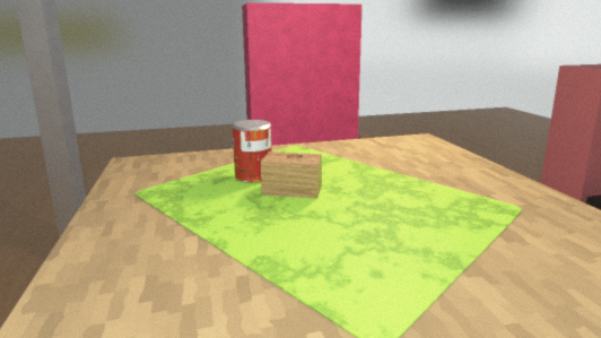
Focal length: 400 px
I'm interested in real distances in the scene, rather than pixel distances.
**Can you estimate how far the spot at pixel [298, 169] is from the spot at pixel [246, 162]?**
12 cm

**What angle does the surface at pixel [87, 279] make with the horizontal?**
0 degrees

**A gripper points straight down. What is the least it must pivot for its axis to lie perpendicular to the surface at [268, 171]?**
90 degrees

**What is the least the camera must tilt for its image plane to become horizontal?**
70 degrees

